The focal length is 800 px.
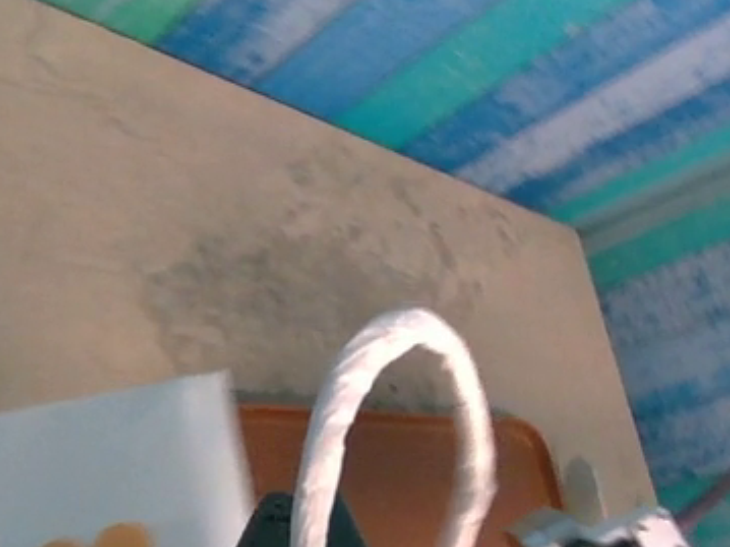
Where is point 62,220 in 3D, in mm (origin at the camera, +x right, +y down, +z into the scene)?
(-169, -30, 430)

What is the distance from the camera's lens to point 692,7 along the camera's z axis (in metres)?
0.668

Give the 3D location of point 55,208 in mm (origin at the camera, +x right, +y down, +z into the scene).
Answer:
(-173, -36, 431)

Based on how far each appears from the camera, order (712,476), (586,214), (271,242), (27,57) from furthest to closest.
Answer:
(586,214) > (712,476) > (271,242) > (27,57)

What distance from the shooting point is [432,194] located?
0.758 meters

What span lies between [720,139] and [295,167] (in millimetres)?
527

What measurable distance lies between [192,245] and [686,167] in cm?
66.0

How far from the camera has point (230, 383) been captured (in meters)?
0.483

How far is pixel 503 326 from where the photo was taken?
2.513 ft

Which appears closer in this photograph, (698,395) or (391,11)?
(391,11)

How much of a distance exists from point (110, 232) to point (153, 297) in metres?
0.046

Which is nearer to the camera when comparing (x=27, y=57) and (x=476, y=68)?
(x=27, y=57)

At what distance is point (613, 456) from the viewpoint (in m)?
0.839

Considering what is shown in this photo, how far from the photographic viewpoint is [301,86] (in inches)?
25.68

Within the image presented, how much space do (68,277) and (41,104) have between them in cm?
10.8

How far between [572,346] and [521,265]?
0.104 m

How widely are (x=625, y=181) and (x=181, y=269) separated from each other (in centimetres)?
63.0

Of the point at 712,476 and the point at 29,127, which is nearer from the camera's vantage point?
the point at 29,127

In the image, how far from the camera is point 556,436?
0.767m

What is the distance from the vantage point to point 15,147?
42.4cm

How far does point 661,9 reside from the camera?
66.3 cm

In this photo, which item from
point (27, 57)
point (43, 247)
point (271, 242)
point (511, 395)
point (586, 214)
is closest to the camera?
point (43, 247)

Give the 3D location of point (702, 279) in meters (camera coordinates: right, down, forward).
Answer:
(0.387, 0.006, 0.950)
